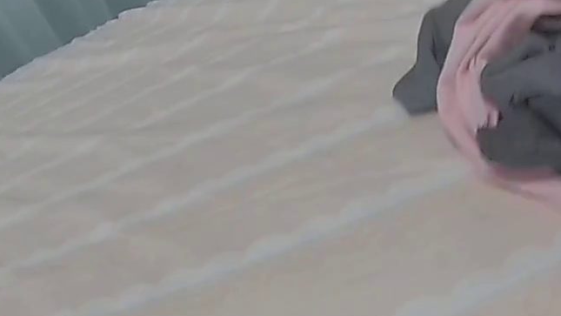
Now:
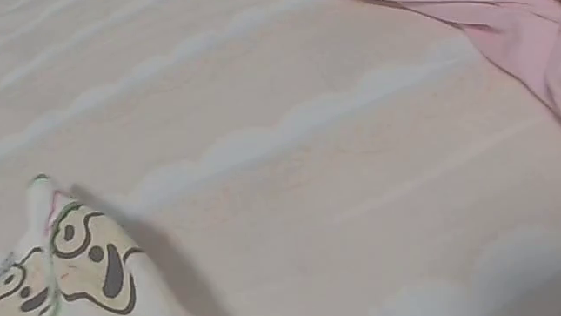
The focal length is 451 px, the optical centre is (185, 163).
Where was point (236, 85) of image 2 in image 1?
[407, 255]
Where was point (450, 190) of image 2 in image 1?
out of view
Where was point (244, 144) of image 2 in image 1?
[425, 308]
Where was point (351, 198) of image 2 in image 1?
out of view
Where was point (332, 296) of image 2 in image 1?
out of view
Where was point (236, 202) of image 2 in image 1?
out of view
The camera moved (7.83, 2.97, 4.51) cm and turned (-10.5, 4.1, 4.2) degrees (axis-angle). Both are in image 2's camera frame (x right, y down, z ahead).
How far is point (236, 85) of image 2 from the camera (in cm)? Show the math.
In image 1: (407, 255)
Lens distortion: too large to triangulate
Depth ~ 17.9 cm
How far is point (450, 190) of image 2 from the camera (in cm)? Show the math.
In image 1: out of view, so can't triangulate
Depth ~ 11.3 cm
